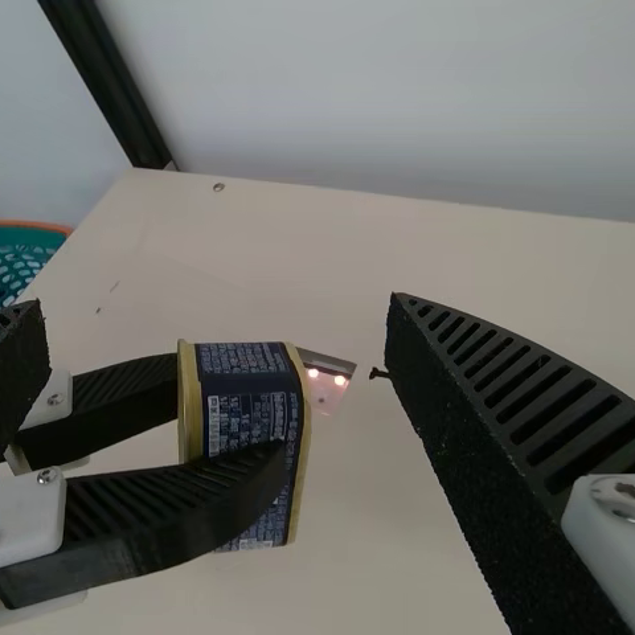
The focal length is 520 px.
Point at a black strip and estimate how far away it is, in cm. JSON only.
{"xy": [78, 23], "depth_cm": 58.8}
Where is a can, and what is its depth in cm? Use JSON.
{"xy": [242, 389], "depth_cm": 19.6}
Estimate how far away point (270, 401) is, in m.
0.197
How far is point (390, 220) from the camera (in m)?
0.526
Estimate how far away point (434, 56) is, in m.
0.458
